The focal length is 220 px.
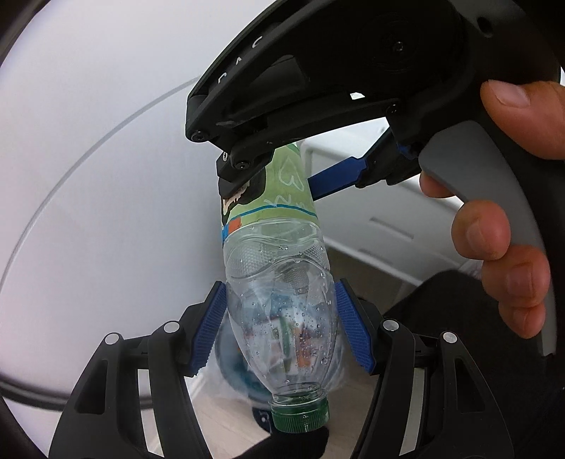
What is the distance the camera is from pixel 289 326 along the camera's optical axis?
0.085 m

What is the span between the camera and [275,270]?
0.095 meters

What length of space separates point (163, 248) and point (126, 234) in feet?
0.286

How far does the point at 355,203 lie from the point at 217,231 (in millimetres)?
298

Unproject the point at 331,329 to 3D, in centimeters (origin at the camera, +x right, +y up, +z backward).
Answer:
(2.3, -4.6, -9.3)

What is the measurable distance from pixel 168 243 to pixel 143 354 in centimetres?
32.9

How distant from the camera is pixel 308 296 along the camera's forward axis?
9.3 centimetres

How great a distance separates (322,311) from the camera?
0.305 ft

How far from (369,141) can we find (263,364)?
1.145ft

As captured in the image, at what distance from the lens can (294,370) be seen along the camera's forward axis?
3.18 inches

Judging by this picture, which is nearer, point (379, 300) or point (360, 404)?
point (360, 404)

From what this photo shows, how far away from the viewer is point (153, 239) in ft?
1.040

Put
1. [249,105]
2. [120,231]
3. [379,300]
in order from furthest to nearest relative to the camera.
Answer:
[379,300], [120,231], [249,105]

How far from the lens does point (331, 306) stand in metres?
0.098

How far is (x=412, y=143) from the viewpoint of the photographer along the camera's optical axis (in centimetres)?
6.4

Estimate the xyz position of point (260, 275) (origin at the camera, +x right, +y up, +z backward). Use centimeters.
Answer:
(-0.9, -2.0, -9.5)

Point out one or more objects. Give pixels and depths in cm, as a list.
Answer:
- green screw cap (301, 416): 7.4 cm

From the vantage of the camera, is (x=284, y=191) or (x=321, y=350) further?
(x=284, y=191)
